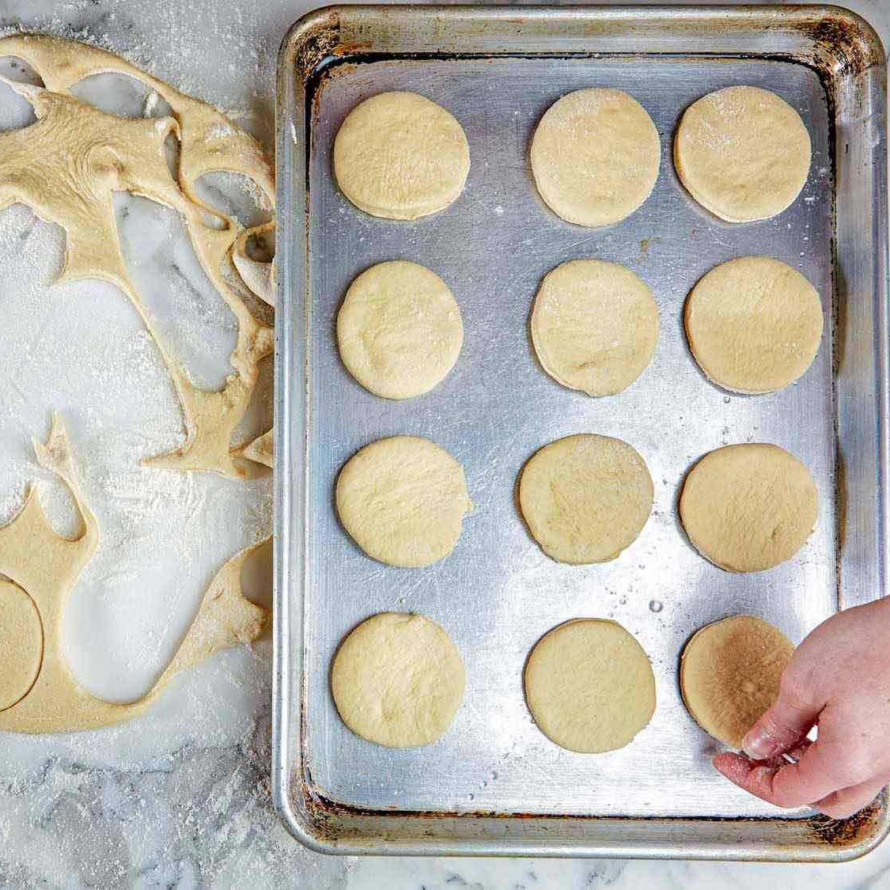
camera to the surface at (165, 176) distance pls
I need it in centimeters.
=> 70.6
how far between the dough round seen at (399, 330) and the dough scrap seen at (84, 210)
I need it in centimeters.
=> 19.4
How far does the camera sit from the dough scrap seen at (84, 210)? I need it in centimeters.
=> 70.7
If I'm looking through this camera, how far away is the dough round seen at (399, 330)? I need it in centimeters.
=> 67.0
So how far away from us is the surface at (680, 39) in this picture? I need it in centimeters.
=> 67.9
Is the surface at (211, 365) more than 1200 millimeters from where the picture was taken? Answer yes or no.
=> No
